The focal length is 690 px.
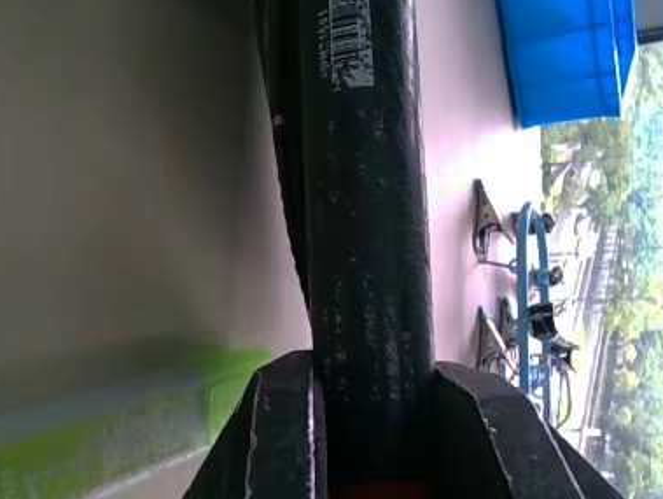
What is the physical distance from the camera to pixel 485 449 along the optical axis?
2.77 inches

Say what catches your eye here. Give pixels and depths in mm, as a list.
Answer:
- red marker (361,198): 92 mm

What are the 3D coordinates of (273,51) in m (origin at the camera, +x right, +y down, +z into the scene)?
(-0.009, -0.030, 0.108)

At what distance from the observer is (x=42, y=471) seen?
0.319ft

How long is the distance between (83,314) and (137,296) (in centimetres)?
1.3

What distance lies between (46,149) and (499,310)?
33.8 cm

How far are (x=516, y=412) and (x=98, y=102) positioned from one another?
8.4 cm

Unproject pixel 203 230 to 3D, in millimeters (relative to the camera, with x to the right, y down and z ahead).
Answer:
(-25, -4, 138)

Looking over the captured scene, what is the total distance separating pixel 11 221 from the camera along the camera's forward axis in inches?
3.90

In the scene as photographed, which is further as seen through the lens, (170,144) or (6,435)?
(170,144)

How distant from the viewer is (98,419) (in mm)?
108

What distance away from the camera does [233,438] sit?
0.074 m

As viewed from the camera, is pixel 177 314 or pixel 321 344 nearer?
pixel 321 344

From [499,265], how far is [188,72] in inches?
12.32

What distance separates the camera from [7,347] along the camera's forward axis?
0.314 feet

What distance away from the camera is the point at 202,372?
0.133 meters

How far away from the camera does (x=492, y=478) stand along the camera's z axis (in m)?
0.066
